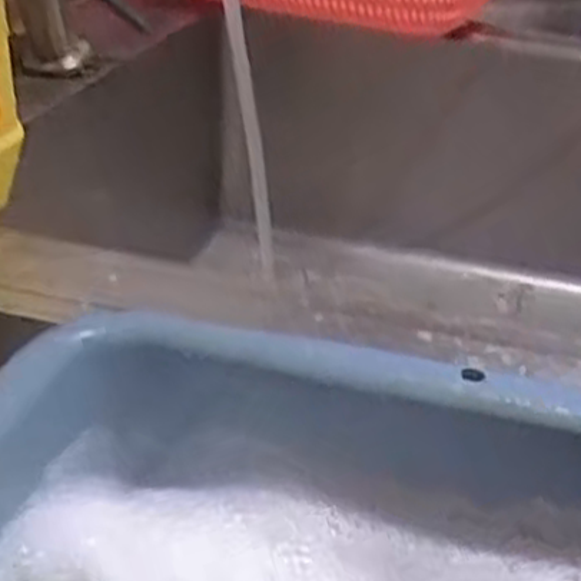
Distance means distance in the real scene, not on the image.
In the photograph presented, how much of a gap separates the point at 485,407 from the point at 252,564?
0.376ft

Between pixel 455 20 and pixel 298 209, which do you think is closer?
pixel 455 20

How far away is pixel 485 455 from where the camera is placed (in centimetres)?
44.1

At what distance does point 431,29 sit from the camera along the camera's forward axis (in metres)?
0.98

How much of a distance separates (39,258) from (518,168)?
791 millimetres

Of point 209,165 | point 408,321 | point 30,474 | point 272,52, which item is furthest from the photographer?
point 209,165

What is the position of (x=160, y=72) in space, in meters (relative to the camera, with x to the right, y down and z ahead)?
(-0.106, -0.180, 0.896)

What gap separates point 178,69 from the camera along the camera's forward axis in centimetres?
91.6

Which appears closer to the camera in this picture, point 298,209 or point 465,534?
point 465,534

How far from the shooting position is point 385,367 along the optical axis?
0.46 metres

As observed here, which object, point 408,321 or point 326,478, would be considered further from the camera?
point 408,321

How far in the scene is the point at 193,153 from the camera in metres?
1.05

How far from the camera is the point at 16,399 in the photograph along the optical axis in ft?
1.43

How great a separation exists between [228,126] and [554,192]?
1.444 ft

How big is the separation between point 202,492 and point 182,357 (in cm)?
6.0

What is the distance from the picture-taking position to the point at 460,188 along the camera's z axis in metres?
1.21

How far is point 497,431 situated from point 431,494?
0.142ft

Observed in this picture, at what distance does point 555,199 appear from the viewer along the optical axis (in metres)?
1.28

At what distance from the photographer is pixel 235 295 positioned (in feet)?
1.78

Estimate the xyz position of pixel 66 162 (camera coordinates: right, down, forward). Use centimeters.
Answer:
(-18.6, -10.6, 90.8)

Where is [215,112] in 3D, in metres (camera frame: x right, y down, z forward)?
(-0.071, -0.169, 1.023)

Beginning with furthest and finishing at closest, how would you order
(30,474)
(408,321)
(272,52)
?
(272,52) → (408,321) → (30,474)

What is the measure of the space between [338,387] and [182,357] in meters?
0.07
